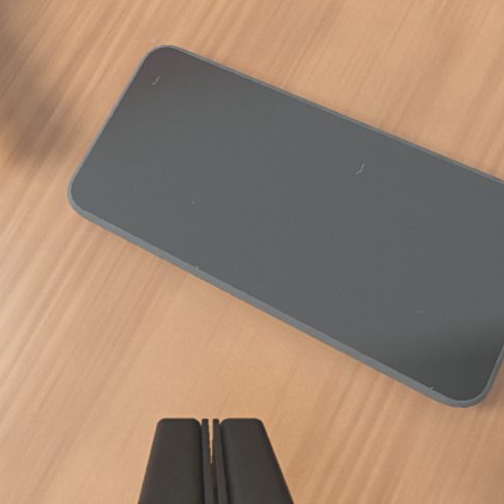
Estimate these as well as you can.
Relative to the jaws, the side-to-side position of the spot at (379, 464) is 0.053 meters to the right.
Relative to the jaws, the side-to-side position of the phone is 0.038 meters to the right.
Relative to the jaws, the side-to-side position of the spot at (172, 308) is 0.009 meters to the left.
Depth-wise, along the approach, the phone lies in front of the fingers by 0.074 meters.
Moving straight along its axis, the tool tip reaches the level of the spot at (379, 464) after 0.047 meters.
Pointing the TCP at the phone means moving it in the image up.
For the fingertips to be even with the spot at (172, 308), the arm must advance 0.075 meters.
